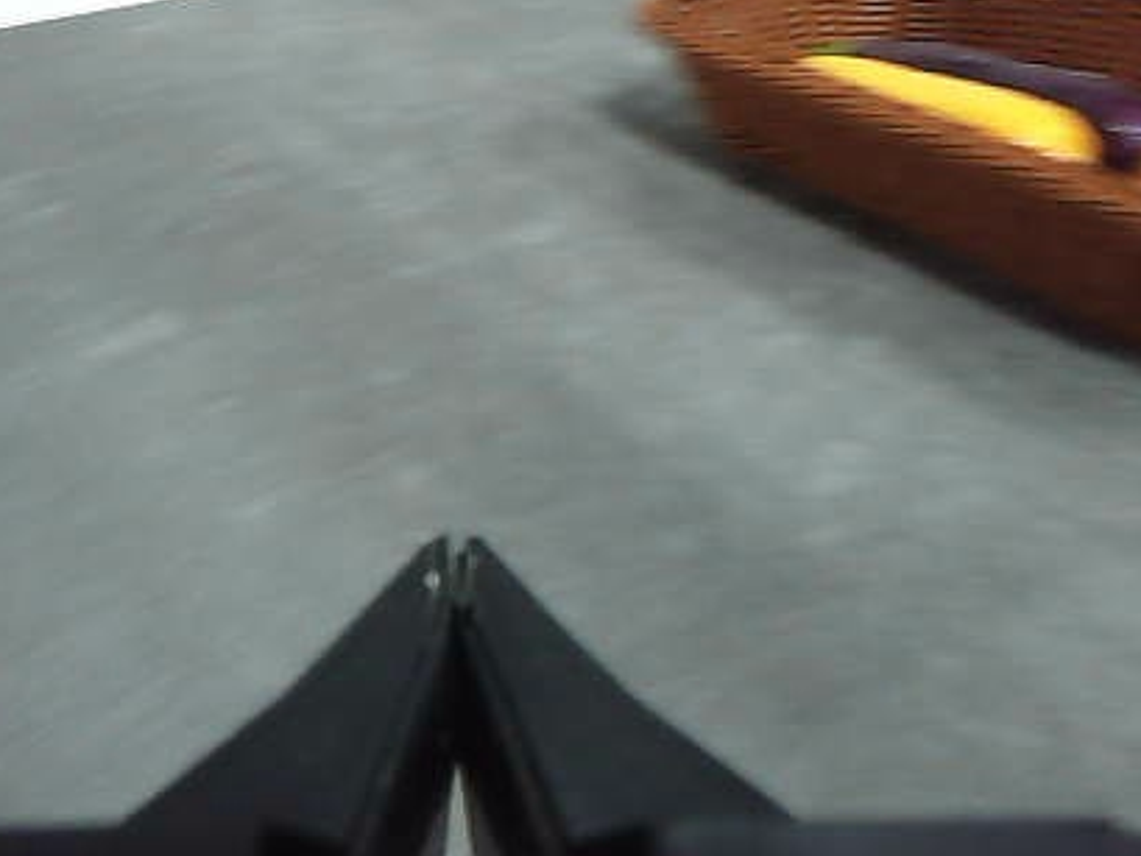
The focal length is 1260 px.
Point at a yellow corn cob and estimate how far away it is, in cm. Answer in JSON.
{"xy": [1019, 115], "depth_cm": 44.7}
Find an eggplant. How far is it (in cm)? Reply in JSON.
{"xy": [1131, 121], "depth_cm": 45.2}
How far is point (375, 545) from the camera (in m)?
0.342
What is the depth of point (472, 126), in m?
0.583
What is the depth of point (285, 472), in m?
0.369
